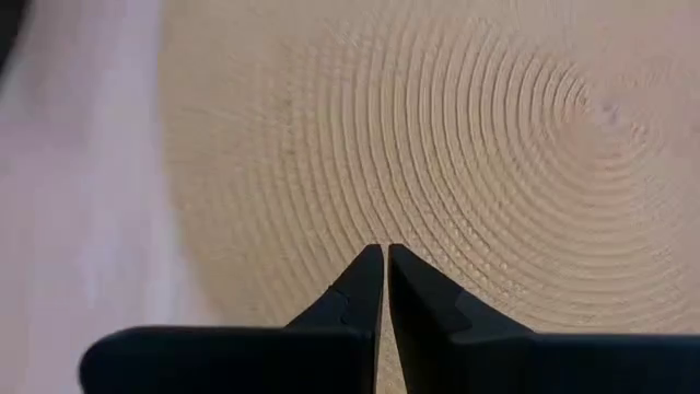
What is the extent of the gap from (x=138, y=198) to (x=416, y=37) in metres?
0.13

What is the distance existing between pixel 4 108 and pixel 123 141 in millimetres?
45

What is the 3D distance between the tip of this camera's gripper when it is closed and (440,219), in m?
0.05

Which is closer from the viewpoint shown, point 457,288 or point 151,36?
point 457,288

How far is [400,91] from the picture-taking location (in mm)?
149

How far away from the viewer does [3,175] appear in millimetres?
136

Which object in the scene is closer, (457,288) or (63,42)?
(457,288)

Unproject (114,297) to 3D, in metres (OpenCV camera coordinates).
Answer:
(-0.093, 0.037, 0.137)

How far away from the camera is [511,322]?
6.2 cm

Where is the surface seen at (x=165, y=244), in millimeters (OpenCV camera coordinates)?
(-74, 17, 139)

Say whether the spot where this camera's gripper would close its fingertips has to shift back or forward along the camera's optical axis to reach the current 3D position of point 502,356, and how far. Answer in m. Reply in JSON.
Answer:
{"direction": "back", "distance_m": 0.069}

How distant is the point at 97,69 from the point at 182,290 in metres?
0.09

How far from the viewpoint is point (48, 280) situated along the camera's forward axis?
13.5 cm

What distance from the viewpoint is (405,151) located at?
14.9cm

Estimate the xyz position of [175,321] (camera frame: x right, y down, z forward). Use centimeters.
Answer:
(-7.0, 4.7, 13.9)

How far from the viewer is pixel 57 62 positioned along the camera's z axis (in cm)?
13.4

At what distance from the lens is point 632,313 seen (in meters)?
0.16

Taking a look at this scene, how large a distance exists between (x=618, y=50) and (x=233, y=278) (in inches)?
7.76

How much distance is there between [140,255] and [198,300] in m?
0.03

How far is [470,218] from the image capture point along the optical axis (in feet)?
0.50

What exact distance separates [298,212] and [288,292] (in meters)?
0.03

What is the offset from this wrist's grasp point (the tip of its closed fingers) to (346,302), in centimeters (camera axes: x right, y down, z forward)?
(-1.1, 0.0, -4.2)

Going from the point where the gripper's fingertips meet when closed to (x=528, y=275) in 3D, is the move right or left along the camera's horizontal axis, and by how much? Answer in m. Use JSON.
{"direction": "right", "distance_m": 0.068}

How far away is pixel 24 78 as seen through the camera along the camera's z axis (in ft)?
0.44

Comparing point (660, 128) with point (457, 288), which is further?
point (660, 128)
